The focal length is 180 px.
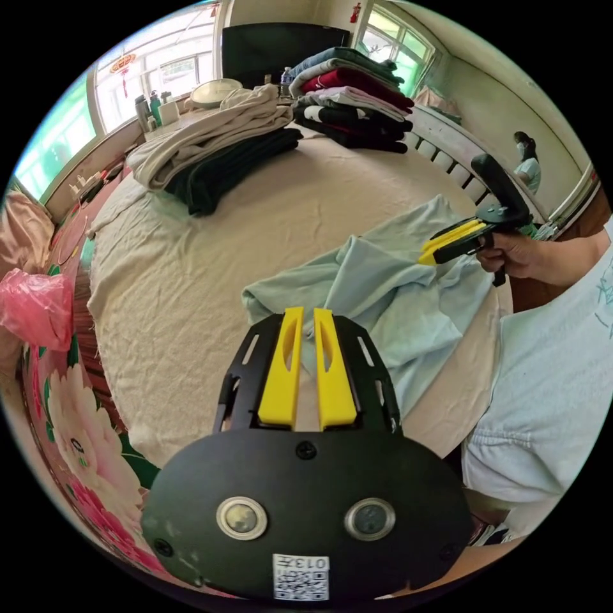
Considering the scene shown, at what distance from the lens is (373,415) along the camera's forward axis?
6.1 centimetres

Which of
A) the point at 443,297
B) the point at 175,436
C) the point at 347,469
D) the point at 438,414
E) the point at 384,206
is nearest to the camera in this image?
the point at 347,469

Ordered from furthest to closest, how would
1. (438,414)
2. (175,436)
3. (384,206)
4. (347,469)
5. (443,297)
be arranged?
1. (384,206)
2. (443,297)
3. (438,414)
4. (175,436)
5. (347,469)

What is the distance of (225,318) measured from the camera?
205mm

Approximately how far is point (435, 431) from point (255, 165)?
57.6 cm

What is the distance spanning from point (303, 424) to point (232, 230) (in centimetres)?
28.4

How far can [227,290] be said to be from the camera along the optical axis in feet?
0.711

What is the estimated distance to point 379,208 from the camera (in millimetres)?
313

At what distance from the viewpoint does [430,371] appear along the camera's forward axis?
0.671ft

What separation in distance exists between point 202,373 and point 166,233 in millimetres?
245

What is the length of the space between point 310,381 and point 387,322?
0.393ft

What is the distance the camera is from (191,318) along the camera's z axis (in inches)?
7.80

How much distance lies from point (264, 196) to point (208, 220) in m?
0.108

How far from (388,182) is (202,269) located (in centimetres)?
46.3

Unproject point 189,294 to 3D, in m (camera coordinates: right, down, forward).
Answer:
(-0.159, -0.023, 0.208)

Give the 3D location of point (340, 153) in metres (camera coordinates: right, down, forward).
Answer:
(0.090, -0.448, 0.387)

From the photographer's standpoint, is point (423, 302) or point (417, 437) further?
point (423, 302)

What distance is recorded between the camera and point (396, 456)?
0.042 metres

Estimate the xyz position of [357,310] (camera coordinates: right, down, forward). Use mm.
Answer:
(61, -2, 217)

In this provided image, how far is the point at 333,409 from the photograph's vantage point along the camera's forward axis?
6.3cm

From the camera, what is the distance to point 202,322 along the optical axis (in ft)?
0.653

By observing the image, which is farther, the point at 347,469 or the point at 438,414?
the point at 438,414

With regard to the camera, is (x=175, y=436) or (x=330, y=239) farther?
(x=330, y=239)
